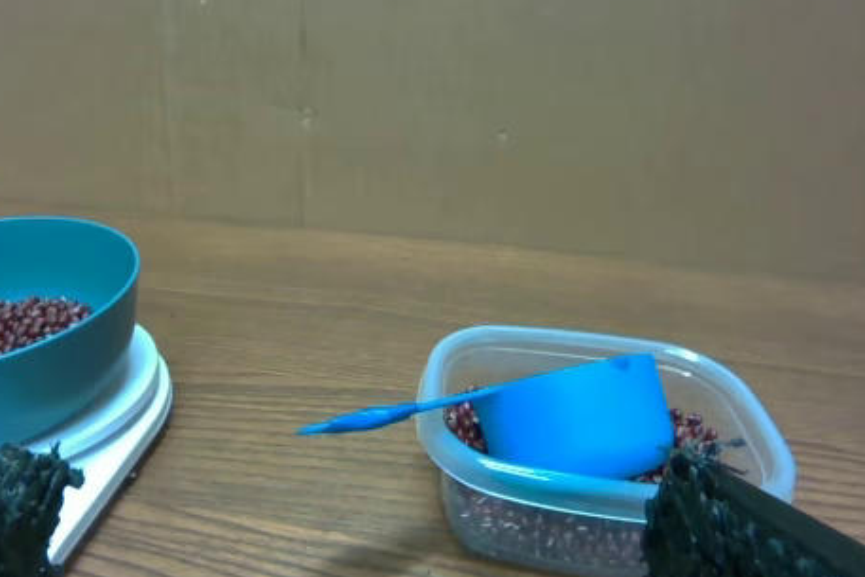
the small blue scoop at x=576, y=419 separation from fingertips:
7.2 inches
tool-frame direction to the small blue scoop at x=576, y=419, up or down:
down
